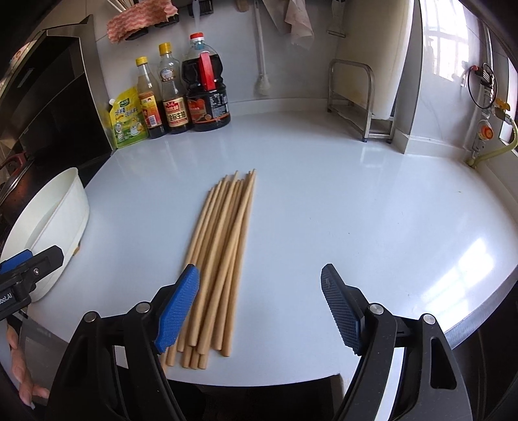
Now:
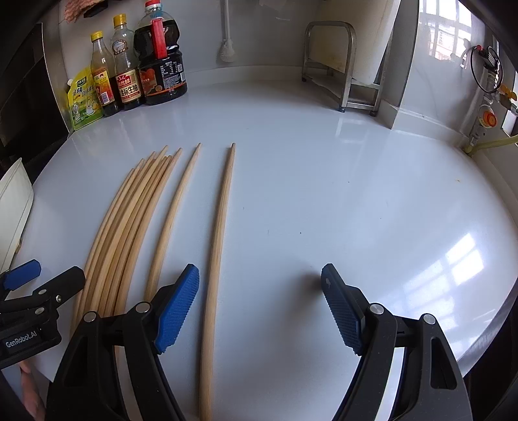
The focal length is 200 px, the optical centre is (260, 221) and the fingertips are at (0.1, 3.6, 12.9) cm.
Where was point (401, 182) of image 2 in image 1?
[412, 197]
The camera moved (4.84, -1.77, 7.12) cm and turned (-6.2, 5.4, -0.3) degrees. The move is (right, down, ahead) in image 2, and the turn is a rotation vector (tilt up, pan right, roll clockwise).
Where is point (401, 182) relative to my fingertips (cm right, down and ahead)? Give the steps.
In image 1: (412, 197)
Lens distortion: too large to triangulate
Estimated depth: about 17.8 cm
Right of the camera: about 15.7 cm
Down from the camera: about -4.3 cm
From the fingertips = (right, down, depth) - fingertips = (15.7, -4.3, 17.8) - (0.1, 3.6, 12.9) = (15.6, -7.9, 4.9) cm
If I closed now, would that point be between the fingertips? no
